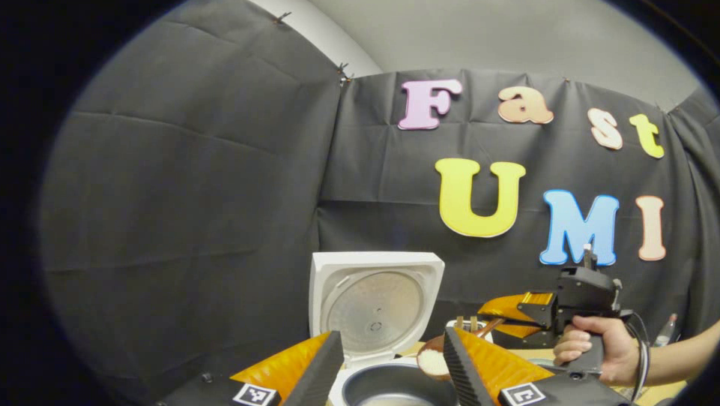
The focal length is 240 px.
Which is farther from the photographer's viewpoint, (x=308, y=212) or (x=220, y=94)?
(x=308, y=212)

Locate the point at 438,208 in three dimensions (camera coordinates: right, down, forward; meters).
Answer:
(0.307, 0.020, 0.902)

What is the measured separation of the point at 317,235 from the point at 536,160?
3.329 feet

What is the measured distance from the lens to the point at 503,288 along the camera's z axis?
737mm

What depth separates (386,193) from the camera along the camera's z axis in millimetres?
992

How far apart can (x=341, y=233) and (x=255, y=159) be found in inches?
19.48

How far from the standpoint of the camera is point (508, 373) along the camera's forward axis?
0.211ft

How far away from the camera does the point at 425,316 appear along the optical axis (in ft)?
1.468

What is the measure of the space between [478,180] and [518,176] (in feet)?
0.554

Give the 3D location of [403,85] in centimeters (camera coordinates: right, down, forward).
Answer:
(20.4, -70.7, 111.5)

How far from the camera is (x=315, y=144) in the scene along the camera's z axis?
106.4 cm

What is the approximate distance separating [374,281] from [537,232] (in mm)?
736

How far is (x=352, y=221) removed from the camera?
1013 mm

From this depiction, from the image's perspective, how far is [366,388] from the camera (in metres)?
0.359

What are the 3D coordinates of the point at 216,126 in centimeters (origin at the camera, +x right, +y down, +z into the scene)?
(-48.1, -29.8, 65.7)

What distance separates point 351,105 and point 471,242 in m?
0.970

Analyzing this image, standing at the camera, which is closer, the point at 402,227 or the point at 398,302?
the point at 398,302

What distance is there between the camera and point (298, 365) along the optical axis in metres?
0.091

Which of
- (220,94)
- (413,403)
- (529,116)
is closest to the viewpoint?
(413,403)

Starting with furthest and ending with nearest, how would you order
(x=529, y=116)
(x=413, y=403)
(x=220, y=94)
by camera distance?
(x=529, y=116), (x=220, y=94), (x=413, y=403)

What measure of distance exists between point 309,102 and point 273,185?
1.625ft

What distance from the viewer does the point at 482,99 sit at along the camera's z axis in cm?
93.2

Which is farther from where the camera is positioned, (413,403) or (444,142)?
(444,142)
